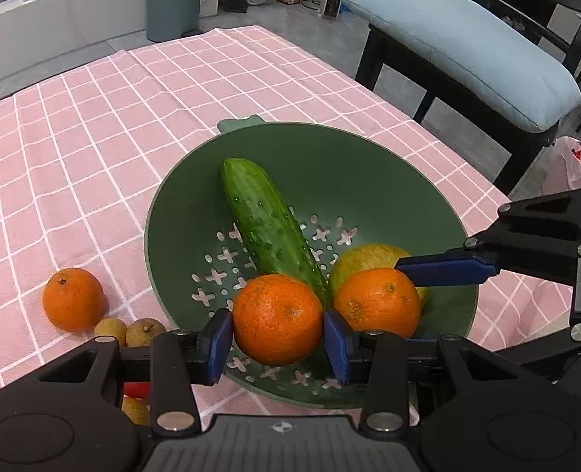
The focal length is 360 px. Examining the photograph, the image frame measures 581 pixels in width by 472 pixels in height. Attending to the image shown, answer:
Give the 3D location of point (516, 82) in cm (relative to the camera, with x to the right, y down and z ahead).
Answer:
(34.5, -23.2, 42.4)

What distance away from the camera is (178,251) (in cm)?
21.1

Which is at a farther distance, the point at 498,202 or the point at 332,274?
the point at 498,202

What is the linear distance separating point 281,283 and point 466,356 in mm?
86

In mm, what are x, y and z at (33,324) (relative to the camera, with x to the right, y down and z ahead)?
(-181, 63, 198)

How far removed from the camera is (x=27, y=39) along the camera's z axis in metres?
1.00

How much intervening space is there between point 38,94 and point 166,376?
46.5 cm

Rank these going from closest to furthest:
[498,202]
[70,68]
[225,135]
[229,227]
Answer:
[225,135], [229,227], [498,202], [70,68]

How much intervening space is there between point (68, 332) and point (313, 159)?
219mm

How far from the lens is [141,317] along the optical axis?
0.22 metres

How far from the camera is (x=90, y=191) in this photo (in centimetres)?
27.7

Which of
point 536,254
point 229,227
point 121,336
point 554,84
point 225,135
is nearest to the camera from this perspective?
point 536,254

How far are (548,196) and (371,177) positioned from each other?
0.14 meters

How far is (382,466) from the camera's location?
4.6cm

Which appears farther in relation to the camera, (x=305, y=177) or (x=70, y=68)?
(x=70, y=68)

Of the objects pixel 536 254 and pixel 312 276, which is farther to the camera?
pixel 312 276

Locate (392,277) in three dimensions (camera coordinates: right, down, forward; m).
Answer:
(0.050, 0.020, 0.170)

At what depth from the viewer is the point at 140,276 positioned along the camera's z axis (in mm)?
240

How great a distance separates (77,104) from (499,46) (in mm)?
652

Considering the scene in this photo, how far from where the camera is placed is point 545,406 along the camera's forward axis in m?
0.05

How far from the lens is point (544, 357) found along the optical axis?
8.8cm

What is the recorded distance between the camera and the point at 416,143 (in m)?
0.41

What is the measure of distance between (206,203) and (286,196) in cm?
7.1
